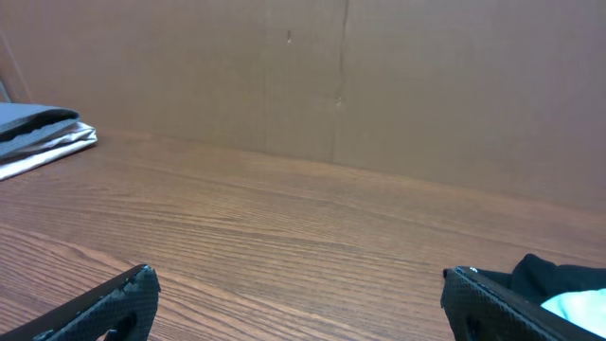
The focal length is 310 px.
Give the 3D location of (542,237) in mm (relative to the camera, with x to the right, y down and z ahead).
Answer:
(357, 101, 449)

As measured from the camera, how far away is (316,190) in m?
0.535

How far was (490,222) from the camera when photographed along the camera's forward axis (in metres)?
0.478

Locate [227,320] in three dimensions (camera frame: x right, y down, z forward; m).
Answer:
(-0.069, 0.145, 0.292)

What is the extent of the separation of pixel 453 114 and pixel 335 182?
0.238m

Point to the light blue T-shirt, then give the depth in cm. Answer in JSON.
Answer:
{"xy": [578, 305], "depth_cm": 29.5}

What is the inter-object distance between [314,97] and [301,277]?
0.360m

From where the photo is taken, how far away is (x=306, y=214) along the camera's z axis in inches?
18.30

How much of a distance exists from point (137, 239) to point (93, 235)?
0.059 m

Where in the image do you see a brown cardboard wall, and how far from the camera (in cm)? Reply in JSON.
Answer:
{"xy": [341, 76], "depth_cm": 56.4}

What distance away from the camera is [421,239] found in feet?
1.407

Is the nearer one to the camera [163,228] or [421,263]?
[421,263]

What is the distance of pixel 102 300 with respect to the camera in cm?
7.0

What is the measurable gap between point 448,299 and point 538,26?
0.527 meters

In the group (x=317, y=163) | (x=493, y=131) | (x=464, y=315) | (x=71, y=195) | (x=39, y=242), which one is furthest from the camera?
(x=317, y=163)

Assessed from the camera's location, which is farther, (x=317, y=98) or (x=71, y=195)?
(x=317, y=98)

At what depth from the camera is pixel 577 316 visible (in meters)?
0.286

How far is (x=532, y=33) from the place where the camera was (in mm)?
451

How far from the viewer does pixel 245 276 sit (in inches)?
13.59
